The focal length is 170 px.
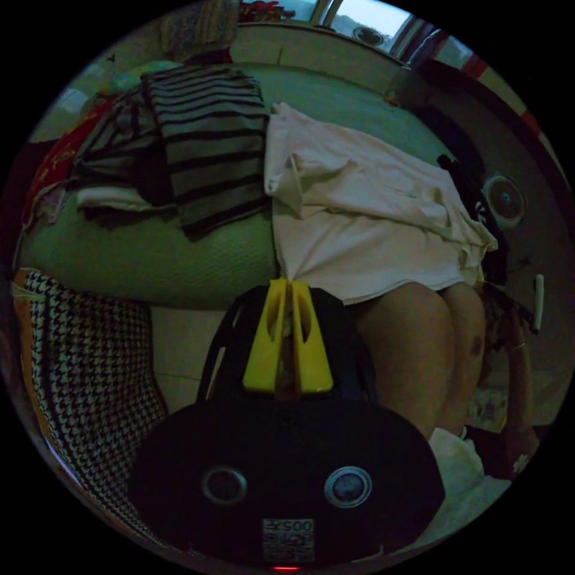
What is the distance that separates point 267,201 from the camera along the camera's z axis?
0.26 m

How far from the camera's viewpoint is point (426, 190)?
332mm

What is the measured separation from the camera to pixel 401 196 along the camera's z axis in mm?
292

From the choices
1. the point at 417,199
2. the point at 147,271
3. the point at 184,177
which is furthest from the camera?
the point at 417,199

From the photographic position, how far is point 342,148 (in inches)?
11.56

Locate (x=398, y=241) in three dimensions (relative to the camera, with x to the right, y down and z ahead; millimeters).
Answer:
(224, -108, 299)

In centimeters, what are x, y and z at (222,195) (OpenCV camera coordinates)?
(-10.4, -15.0, 22.0)

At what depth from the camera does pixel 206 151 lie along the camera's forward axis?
17.3 centimetres

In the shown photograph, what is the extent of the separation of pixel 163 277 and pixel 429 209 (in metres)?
0.59

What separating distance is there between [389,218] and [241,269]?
29.9cm

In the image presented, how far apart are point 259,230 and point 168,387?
2.912 feet

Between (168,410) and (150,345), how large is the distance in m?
0.35

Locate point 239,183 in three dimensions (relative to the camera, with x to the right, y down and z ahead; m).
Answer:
(-0.081, -0.174, 0.227)

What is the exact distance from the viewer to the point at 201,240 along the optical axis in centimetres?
23.8

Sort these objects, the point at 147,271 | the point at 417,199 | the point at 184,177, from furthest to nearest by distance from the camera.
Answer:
the point at 417,199
the point at 147,271
the point at 184,177

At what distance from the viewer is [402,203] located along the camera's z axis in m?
0.28

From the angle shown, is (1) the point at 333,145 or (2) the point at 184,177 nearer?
(2) the point at 184,177

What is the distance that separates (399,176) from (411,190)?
0.162 ft

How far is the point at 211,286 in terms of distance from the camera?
27.7 cm

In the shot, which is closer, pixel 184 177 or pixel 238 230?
pixel 184 177

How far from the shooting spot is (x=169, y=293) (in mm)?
271

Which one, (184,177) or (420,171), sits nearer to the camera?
(184,177)

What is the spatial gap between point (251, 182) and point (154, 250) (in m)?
0.20
